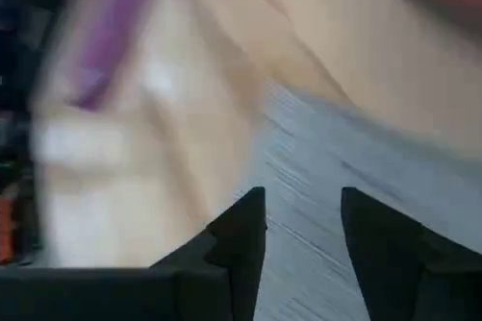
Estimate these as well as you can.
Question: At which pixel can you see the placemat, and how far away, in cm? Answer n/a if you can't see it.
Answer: column 433, row 214, 13.7 cm

